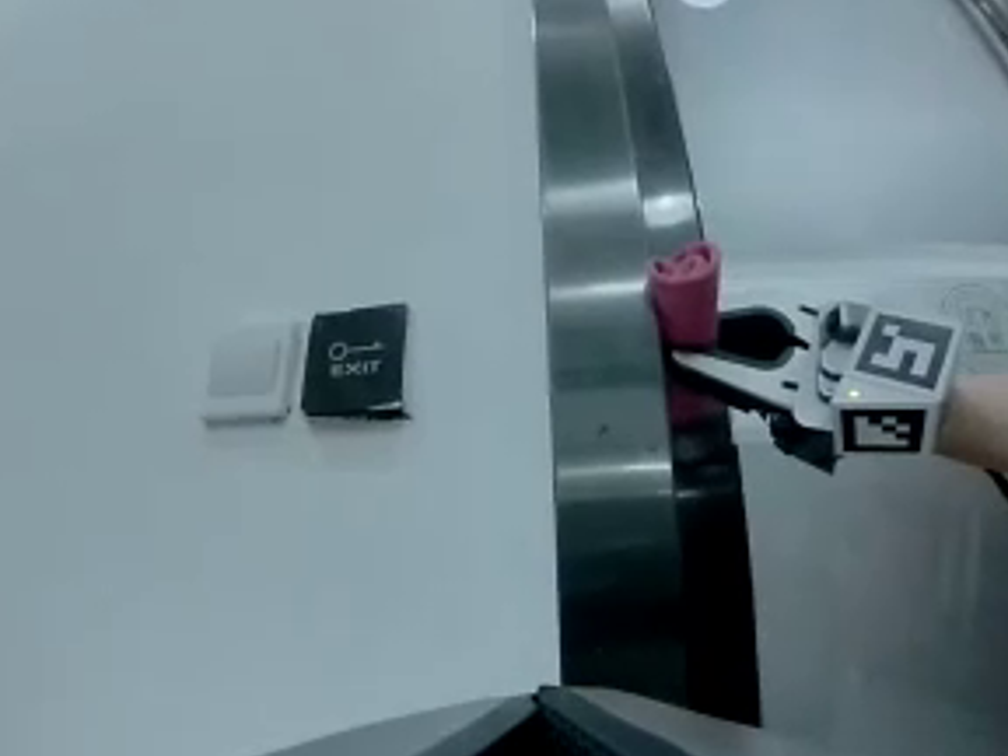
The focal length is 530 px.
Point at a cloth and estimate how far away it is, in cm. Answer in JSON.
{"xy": [680, 285], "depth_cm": 33.6}
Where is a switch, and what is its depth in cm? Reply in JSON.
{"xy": [253, 372], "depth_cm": 41.8}
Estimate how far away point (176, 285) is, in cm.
46.9
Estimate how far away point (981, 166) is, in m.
0.625
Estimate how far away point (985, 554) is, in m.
0.477
